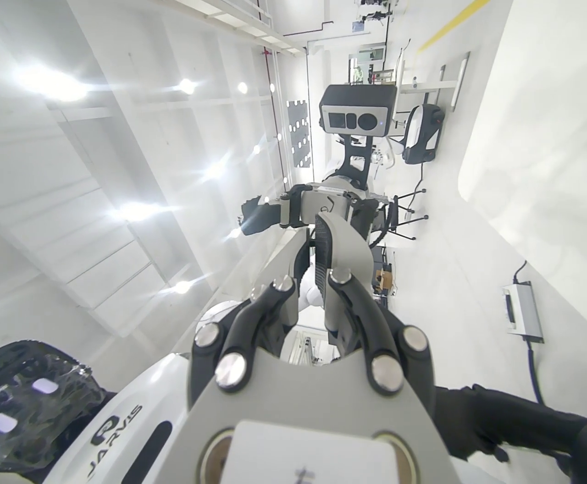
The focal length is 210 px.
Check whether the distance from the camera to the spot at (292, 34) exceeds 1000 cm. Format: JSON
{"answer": false}

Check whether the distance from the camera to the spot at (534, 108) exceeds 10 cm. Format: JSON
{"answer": true}

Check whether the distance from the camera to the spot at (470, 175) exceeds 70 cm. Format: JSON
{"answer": false}

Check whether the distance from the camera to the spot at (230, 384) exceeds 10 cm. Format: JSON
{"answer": false}

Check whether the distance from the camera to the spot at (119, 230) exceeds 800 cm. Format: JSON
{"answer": false}

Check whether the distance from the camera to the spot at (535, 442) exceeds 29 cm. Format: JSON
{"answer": true}

